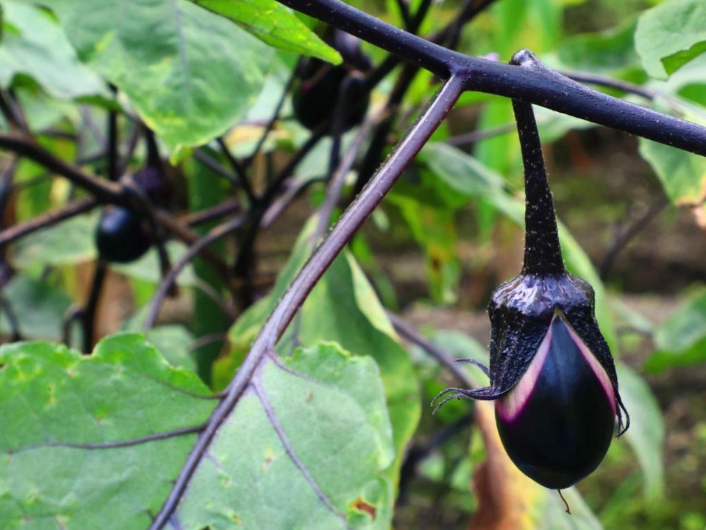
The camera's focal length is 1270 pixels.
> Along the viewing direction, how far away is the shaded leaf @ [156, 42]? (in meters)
0.602
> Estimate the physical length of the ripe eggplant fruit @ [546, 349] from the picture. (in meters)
0.132
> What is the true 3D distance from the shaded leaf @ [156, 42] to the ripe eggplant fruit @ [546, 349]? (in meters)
0.259
